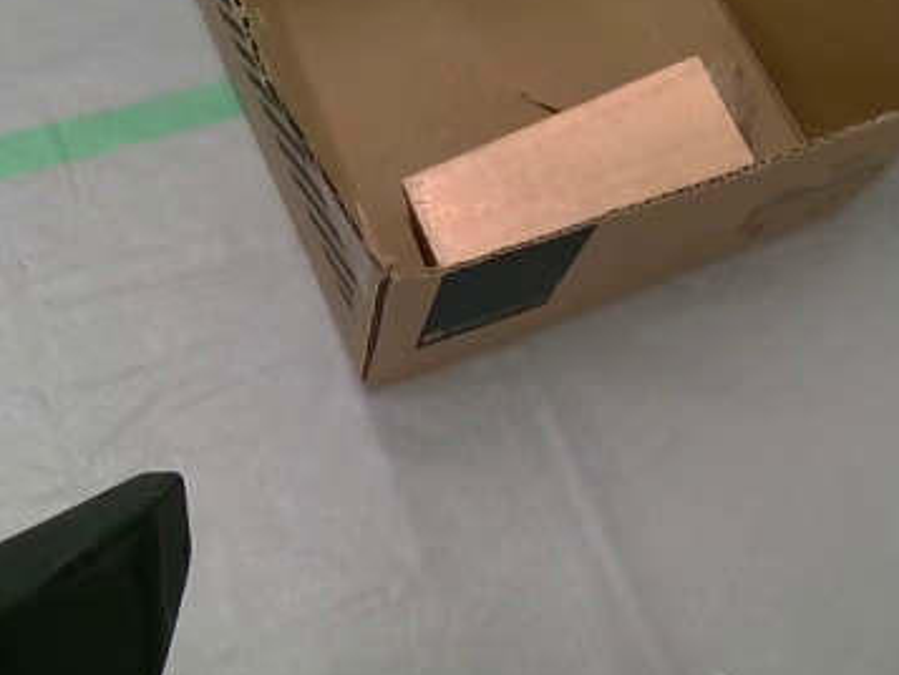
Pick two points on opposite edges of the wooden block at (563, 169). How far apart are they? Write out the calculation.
True size ≈ 12.2 cm
Opposite edges: (419, 223), (726, 110)
Apparent size = √((726 - 419)² + (223 - 110)²) = 327 px
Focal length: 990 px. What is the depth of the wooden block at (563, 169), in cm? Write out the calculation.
Distance = focal length · true size / apparent size = 990 · 12.2 / 327 = 36.9 cm
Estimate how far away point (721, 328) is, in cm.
41.0
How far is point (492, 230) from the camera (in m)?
0.361
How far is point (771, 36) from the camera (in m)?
0.442
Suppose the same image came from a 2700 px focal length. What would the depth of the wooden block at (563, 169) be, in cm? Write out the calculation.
Distance = focal length · true size / apparent size = 2700 · 12.2 / 327 = 100.7 cm
